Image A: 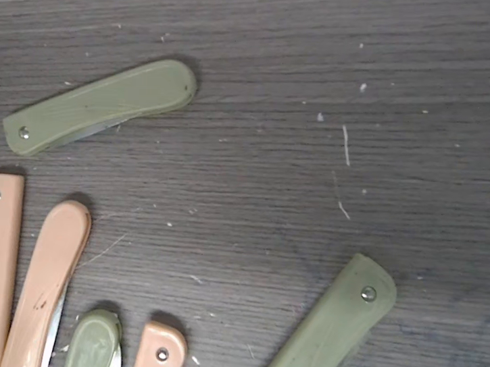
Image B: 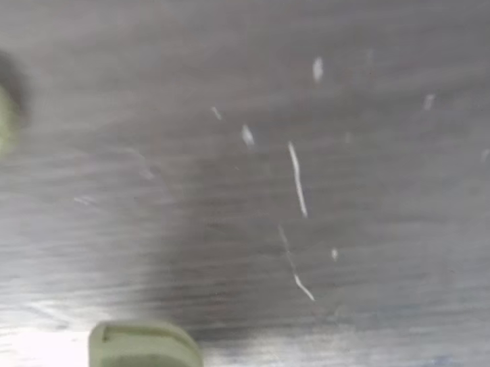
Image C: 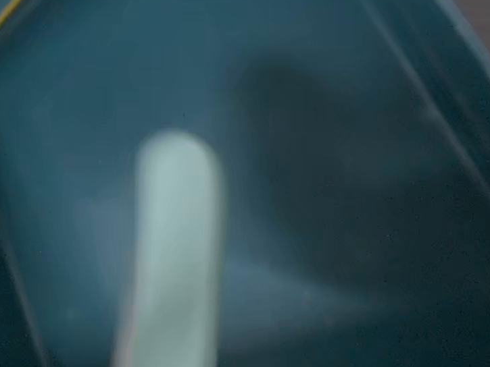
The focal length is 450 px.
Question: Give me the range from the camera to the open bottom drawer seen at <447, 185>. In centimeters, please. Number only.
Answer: 14.3

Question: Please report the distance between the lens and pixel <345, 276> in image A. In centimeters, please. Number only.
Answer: 20.0

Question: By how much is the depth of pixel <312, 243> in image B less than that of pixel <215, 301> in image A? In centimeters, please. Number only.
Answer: 9.3

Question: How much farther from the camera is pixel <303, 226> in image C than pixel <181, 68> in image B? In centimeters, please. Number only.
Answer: 5.0

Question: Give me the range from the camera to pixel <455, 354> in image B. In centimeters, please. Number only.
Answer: 12.6

